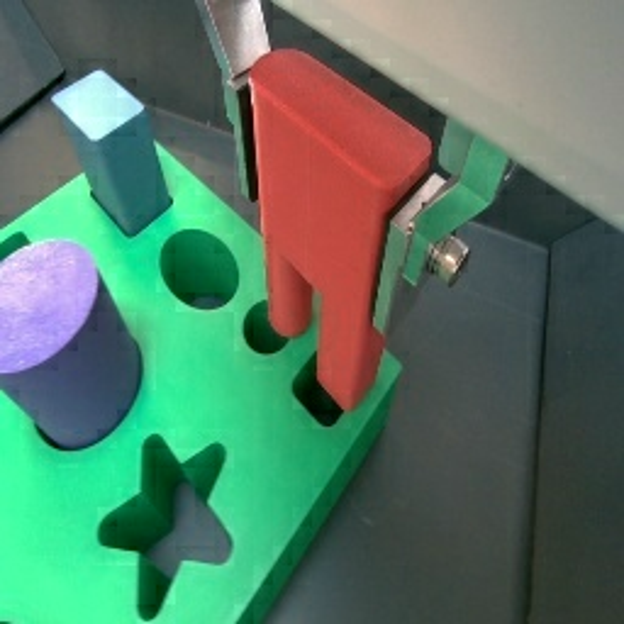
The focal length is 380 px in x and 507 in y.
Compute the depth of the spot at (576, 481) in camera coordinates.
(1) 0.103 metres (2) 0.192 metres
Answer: 2
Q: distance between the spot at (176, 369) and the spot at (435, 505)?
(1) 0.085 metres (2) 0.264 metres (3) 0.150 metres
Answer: 3
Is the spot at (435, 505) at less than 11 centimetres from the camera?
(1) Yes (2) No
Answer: 2
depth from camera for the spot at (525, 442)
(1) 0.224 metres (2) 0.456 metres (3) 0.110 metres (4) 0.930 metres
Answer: 1
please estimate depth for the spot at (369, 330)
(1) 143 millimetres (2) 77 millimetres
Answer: 1
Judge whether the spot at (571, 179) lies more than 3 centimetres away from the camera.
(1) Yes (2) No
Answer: 1
